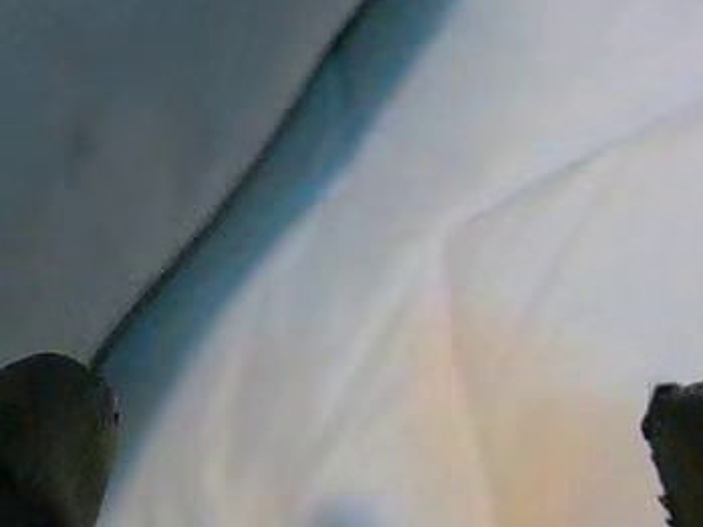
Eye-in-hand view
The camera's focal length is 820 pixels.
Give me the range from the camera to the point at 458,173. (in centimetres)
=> 18.4 cm
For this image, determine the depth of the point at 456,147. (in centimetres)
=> 18.8 cm
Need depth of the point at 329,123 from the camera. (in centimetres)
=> 21.3 cm
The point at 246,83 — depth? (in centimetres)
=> 18.8 cm
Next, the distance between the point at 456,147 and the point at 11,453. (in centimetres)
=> 13.4 cm
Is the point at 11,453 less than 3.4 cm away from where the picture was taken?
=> no
